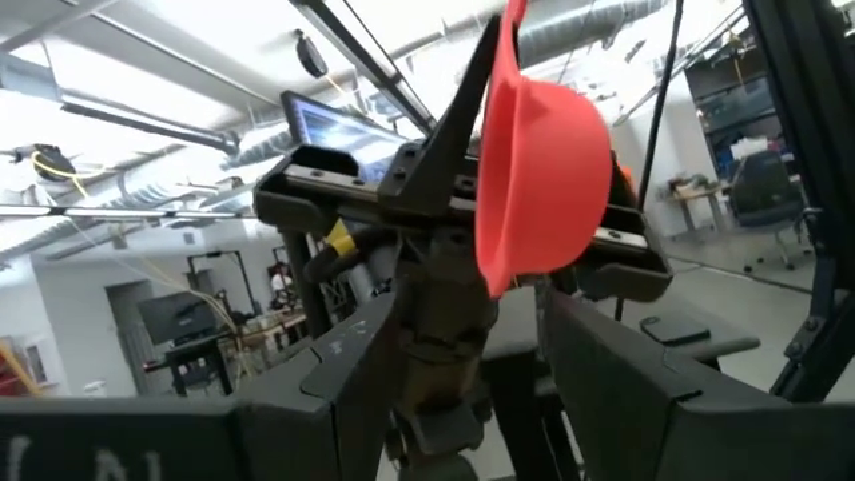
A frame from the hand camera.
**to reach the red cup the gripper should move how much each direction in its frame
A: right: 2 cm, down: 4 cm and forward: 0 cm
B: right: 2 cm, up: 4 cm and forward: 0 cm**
B

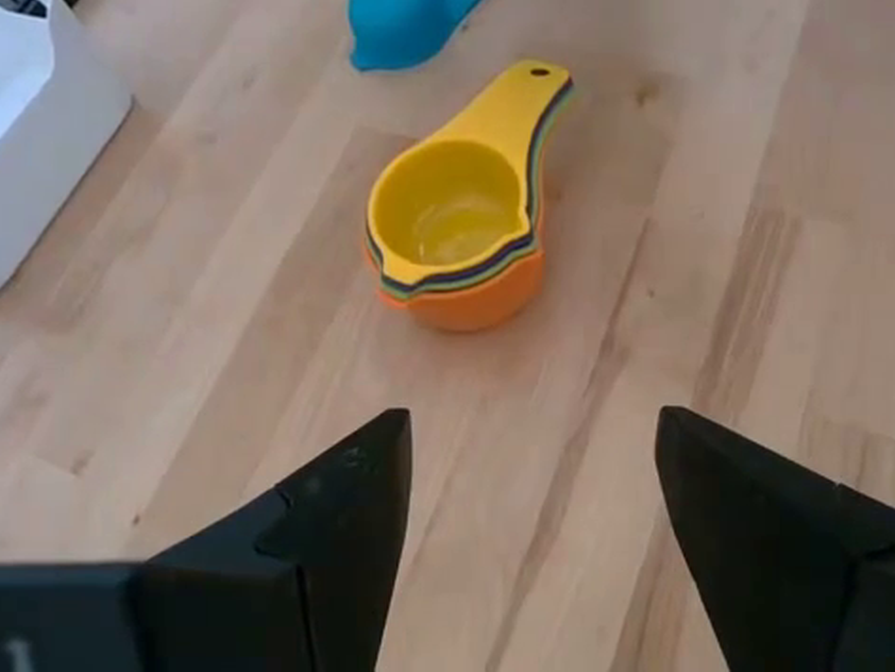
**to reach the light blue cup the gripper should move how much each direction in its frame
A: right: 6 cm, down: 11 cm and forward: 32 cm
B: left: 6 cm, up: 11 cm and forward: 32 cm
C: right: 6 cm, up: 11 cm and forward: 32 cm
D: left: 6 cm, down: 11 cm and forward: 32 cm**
B

